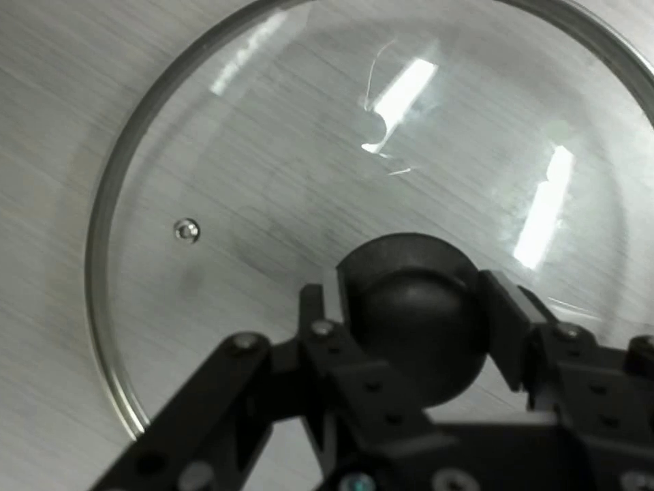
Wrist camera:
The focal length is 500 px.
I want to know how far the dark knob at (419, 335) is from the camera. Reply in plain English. It's 15 cm away.
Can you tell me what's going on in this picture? A black gripper has its jaws around the round black knob of a clear glass lid with a metal rim, which is on a grey, streaked surface.
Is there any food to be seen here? No, there's no food.
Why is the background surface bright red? It isn't red; it's grey.
